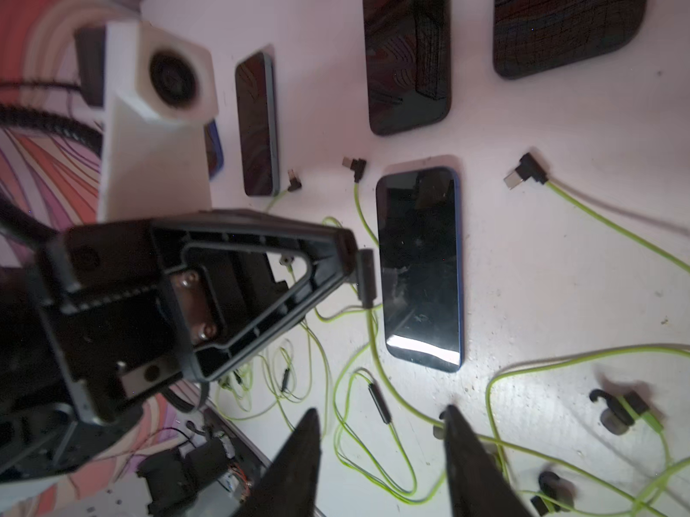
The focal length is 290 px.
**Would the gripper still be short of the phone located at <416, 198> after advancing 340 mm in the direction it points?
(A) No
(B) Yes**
A

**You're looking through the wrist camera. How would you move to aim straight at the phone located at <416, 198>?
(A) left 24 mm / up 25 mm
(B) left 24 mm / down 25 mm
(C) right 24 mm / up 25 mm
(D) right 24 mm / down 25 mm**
C

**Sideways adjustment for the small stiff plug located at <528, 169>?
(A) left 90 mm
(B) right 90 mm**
B

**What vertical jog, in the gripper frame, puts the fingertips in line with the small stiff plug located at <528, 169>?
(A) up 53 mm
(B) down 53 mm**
A

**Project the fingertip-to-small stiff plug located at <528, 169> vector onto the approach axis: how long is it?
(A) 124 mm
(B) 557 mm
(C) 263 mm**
A

